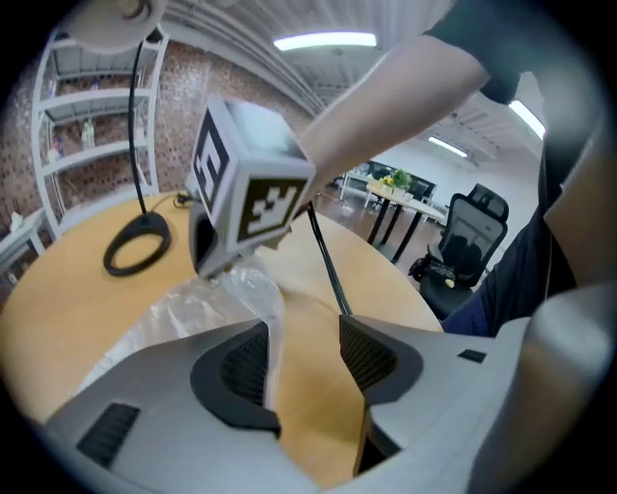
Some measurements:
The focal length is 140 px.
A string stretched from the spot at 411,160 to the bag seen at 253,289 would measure 593 cm.
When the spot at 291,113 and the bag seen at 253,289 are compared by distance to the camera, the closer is the bag seen at 253,289.
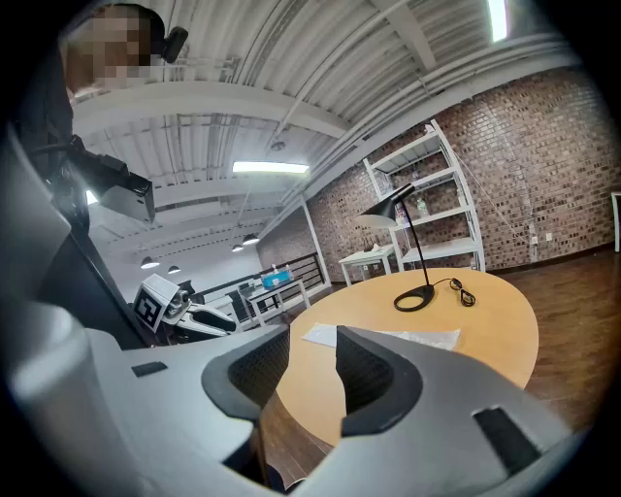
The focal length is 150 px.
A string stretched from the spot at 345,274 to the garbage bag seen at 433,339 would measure 206 cm.
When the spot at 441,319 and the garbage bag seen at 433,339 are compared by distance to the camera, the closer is the garbage bag seen at 433,339.
